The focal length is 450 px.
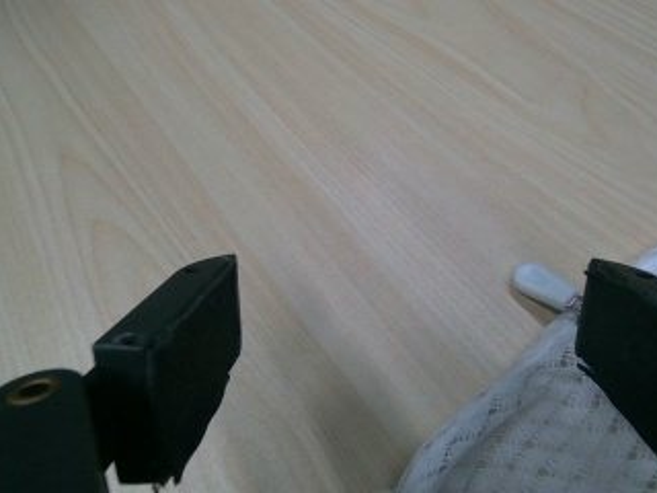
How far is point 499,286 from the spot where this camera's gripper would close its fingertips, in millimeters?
42

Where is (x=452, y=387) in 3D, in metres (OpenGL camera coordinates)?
(0.034, -0.039, -0.121)

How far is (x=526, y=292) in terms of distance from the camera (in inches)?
5.07

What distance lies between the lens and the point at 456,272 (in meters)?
0.138

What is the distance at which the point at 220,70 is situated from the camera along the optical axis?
202mm

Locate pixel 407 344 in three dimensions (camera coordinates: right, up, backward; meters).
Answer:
(0.023, -0.028, -0.128)

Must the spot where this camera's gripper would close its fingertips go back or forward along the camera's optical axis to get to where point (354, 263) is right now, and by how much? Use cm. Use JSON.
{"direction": "forward", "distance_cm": 3.3}

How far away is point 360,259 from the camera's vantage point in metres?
0.145

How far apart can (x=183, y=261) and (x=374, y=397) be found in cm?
7.7

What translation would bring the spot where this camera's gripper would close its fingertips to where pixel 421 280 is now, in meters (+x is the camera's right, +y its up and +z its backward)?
(0.011, -0.002, -0.027)

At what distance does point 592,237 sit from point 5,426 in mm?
151

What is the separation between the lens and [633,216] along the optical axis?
140 millimetres

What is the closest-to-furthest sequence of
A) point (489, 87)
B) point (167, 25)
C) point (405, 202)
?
point (405, 202), point (489, 87), point (167, 25)

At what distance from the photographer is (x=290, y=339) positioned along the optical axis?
13.4cm

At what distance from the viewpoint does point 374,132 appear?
172mm

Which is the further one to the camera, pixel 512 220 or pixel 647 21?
pixel 647 21

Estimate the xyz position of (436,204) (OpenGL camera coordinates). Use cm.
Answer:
(3.7, 1.5, -15.2)

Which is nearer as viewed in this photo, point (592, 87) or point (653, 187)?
point (653, 187)

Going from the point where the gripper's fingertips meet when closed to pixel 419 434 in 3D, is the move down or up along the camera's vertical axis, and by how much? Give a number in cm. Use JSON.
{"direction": "down", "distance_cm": 4.1}

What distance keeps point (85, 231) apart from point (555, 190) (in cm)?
16.6

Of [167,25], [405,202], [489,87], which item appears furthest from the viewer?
[167,25]

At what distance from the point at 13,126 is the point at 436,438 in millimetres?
208

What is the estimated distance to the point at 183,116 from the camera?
0.190m

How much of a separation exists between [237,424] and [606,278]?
0.099 meters

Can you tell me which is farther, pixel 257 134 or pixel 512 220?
pixel 257 134

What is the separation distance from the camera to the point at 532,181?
0.152 metres

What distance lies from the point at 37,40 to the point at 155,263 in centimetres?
15.6
